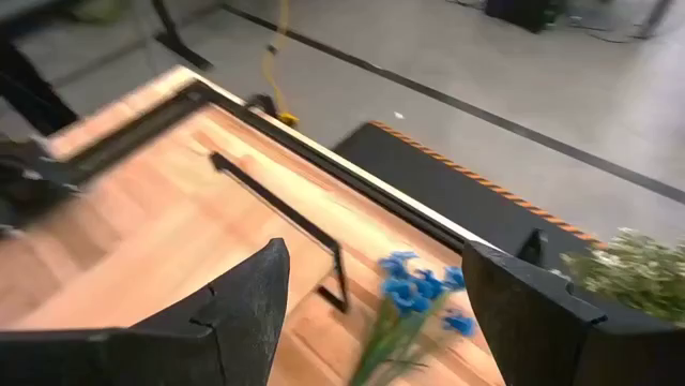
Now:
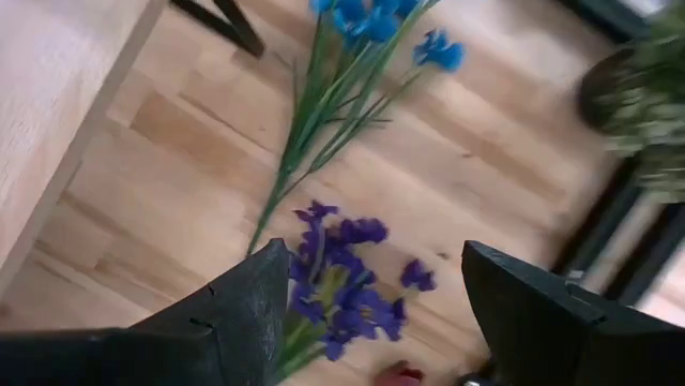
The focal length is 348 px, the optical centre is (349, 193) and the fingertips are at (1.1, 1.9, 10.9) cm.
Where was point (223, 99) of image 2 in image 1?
[319, 338]
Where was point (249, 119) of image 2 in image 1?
[333, 353]
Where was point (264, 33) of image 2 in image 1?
[353, 302]
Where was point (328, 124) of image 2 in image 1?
[384, 362]
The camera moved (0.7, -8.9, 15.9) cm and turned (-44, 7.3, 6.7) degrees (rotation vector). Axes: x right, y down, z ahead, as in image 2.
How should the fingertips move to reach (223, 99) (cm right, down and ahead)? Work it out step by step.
Same point in image 1: (319, 338)
Lens distortion: small
Corrected for the turn = (319, 338) rotated by (44, -7.3, -6.7) degrees = (273, 63)
Disparity in x = 273 − 223 = 50 px
Pixels from centre = 273 − 349 = -76 px
Depth = (focal length × move right − pixels from centre × move ahead) / disparity = (348 × 0.7 − (-76) × 15.9) / 50 = (243.6 − (-1208.4)) / 50 = 1452 / 50 = 29.0 cm
Right of the camera = (x − centre x) × depth / focal length = (223 − 349) × 29.0 / 348 = -10.5 cm
Down from the camera = (y − centre y) × depth / focal length = (99 − 193) × 29.0 / 348 = -7.8 cm
From the fingertips = (right, down, depth) − fingertips = (-10.5, -7.8, 29.0) − (1.1, 1.9, 10.9) = (-11.6, -9.7, 18.1) cm
Between the fingers? no
